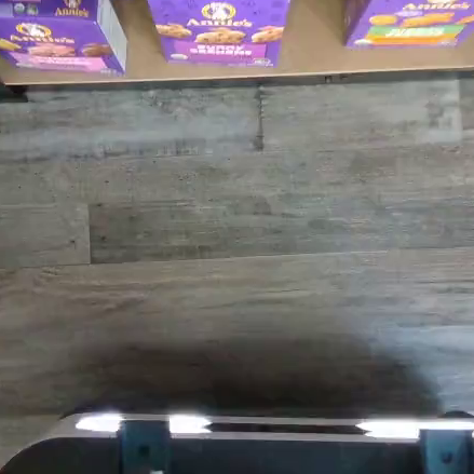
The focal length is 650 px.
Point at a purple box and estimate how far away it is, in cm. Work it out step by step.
Pixel: (220, 9)
Edge pixels: (151, 11), (287, 11)
Size in pixels = 287 - 151 = 136 px
Physical size: about 13.6 cm
Distance = focal length * physical size / size in pixels = 650 * 13.6 / 136 = 65.0 cm
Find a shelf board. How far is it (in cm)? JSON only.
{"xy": [314, 52], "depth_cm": 81.9}
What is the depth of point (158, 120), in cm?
89.0
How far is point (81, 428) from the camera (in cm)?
56.0
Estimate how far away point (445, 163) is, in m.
0.869
